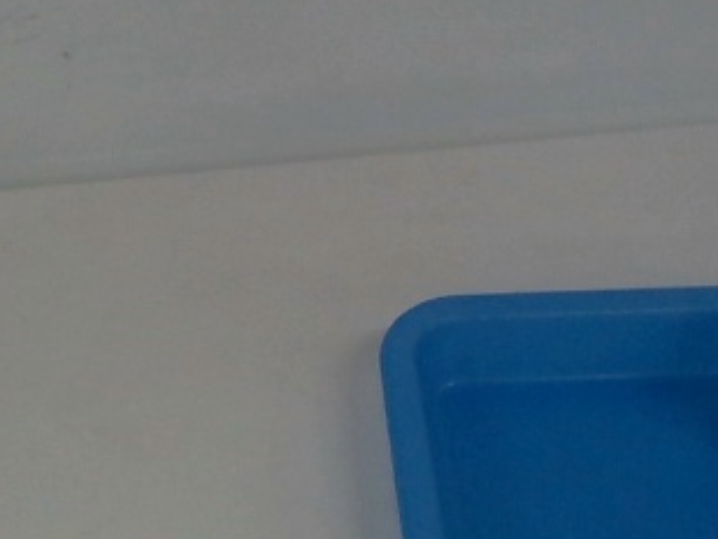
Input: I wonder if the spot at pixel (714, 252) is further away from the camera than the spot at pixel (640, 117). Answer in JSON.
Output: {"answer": false}
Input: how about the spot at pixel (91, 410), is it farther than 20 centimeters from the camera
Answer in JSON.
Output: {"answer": true}
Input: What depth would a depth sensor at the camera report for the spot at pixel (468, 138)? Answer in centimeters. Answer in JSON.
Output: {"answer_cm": 55.0}
